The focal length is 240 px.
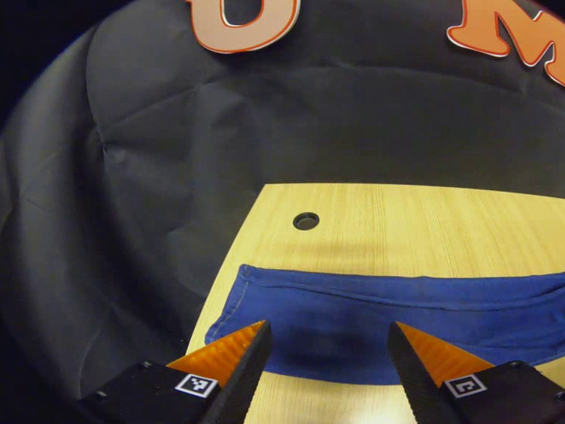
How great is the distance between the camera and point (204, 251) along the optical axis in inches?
25.54

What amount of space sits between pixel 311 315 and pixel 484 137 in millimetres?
471

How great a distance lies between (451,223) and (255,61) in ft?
1.605

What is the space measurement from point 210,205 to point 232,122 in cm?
25.6

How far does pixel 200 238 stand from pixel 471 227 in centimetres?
66.2

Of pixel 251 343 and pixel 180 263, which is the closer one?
pixel 251 343

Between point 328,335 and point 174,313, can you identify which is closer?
point 328,335

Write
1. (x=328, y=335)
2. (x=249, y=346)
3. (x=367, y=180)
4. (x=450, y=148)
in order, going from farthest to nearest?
(x=367, y=180)
(x=450, y=148)
(x=328, y=335)
(x=249, y=346)

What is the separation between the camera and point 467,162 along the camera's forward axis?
1.170 feet

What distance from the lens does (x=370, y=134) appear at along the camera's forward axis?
0.386m

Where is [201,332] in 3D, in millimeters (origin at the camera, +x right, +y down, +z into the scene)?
(-131, 196, 291)

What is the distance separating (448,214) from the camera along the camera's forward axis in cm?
37.6

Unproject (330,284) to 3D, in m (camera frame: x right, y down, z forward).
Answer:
(0.066, 0.118, 0.316)

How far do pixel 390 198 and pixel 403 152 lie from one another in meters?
0.117

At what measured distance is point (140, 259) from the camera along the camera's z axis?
0.576 m

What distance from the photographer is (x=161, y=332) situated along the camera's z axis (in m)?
0.587

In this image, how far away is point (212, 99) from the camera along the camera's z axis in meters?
0.396

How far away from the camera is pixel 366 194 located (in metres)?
0.480

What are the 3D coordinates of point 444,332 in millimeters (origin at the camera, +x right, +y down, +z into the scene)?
(199, 175, 206)

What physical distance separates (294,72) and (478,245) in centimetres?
46.5

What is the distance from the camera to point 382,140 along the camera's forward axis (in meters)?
0.388

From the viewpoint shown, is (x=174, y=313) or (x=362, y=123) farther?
(x=174, y=313)

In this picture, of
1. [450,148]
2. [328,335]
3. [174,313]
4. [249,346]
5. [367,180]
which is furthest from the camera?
[174,313]
